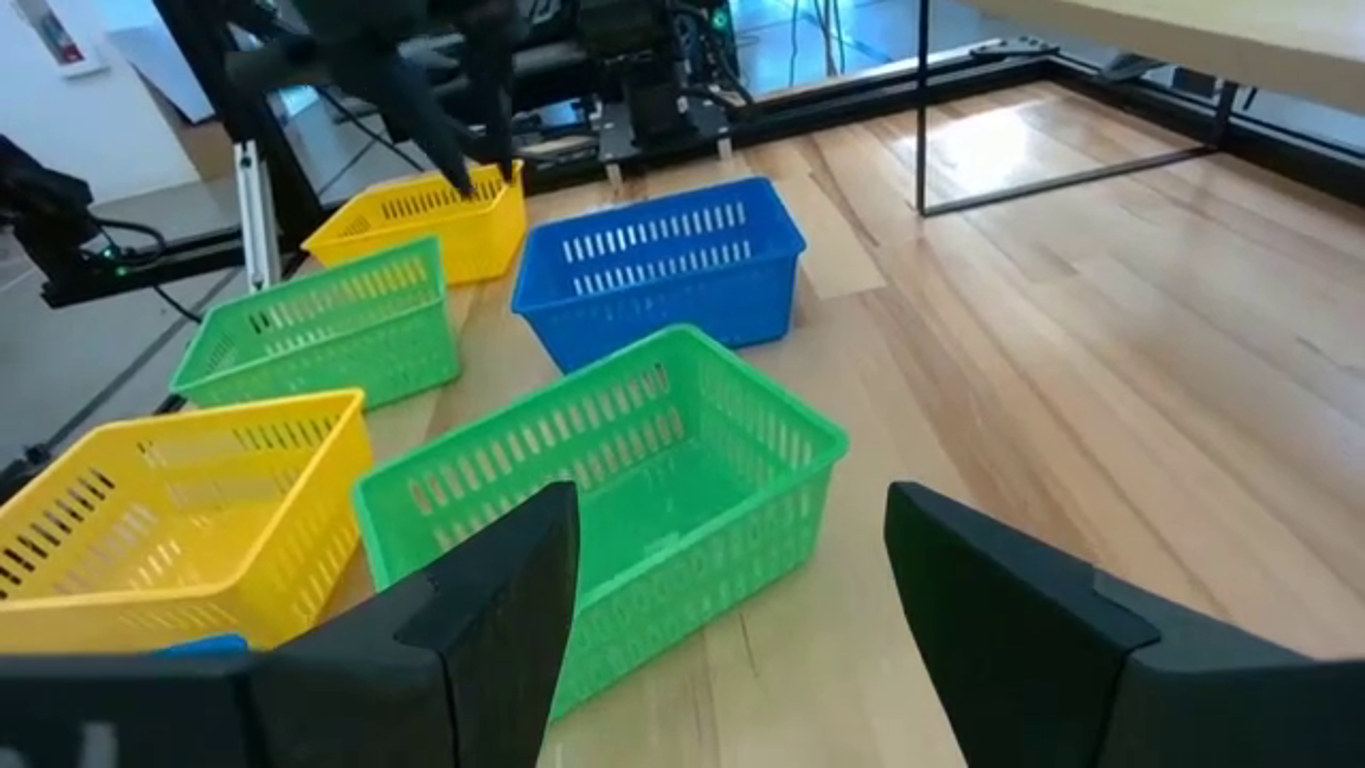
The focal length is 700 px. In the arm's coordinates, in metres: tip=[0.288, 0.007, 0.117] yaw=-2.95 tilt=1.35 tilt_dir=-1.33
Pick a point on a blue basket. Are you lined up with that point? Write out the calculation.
Blue basket: at (721, 233)
Where the gripper would land if it went straight down: below the picture
Offset right in the picture ≈ -0.001 m
Offset up in the picture ≈ 0.331 m
Picture right, in the arm's axes = (cos(yaw), sin(yaw)) = (cos(-2.95), sin(-2.95)) = (-0.982, -0.190)
Picture up, in the arm's axes = (-sin(yaw), cos(yaw)) = (0.190, -0.982)
Move = offset right × picture right + offset up × picture up = -0.001 × (-0.982, -0.190) + 0.331 × (0.190, -0.982) = (0.064, -0.325) m
Goal = tip + move = (0.288, 0.007) + (0.064, -0.325) = (0.352, -0.318) m
Length of the move = √(0.064² + (-0.325)²) = 0.331 m
Lined up (within 0.02 m)? 0.331 ≥ 0.02, so no
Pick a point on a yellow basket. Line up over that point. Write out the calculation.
Yellow basket: at (178, 534)
Where the gripper would land if it went straight down: below the picture
Offset right in the picture ≈ -0.294 m
Offset up in the picture ≈ 0.169 m
Picture right, in the arm's axes = (cos(yaw), sin(yaw)) = (cos(-2.95), sin(-2.95)) = (-0.982, -0.190)
Picture up, in the arm's axes = (-sin(yaw), cos(yaw)) = (0.190, -0.982)
Move = offset right × picture right + offset up × picture up = -0.294 × (-0.982, -0.190) + 0.169 × (0.190, -0.982) = (0.321, -0.110) m
Goal = tip + move = (0.288, 0.007) + (0.321, -0.110) = (0.609, -0.103) m
Length of the move = √(0.321² + (-0.110)²) = 0.339 m
Lined up already (within 0.02 m)? 0.339 ≥ 0.02, so no
